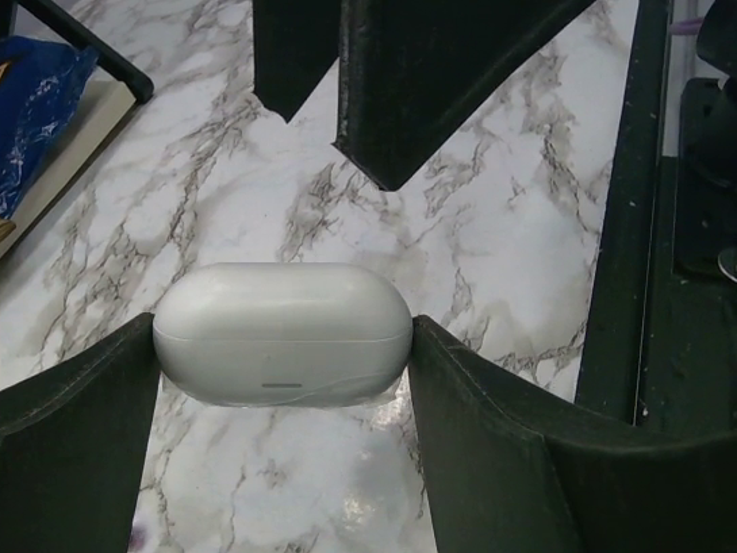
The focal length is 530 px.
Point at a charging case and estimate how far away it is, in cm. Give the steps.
Pixel: (248, 334)
Opposite edges: (154, 335), (411, 335)
Span in the image = 411 - 154 = 257 px
Real span ≈ 6.4 cm
Depth = focal length × real span / span in the image = 530 × 6.4 / 257 = 13.2 cm
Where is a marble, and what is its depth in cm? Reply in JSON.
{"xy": [291, 492], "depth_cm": 28.5}
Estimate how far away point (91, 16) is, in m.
0.711
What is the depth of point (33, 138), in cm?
43.7
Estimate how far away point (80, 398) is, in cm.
9.4
